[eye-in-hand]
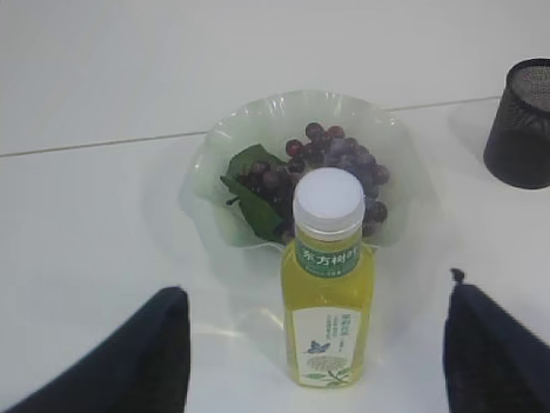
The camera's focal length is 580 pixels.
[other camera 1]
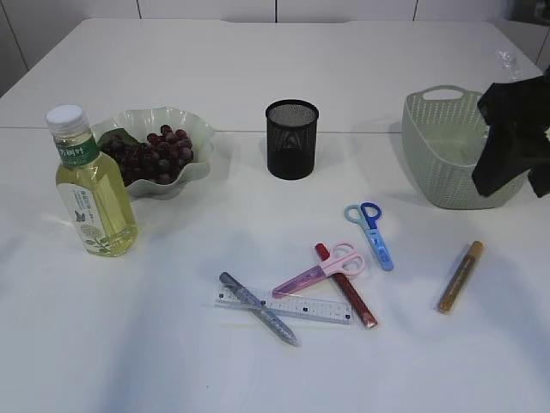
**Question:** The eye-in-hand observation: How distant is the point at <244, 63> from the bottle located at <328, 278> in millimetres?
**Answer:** approx 445 mm

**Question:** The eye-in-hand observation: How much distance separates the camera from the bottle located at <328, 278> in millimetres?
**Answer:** Somewhere near 350 mm.

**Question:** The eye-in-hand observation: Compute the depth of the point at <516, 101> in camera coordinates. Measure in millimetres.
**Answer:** 517 mm.

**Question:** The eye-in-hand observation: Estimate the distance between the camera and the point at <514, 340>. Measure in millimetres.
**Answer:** The camera is 93 mm from the point at <514, 340>.

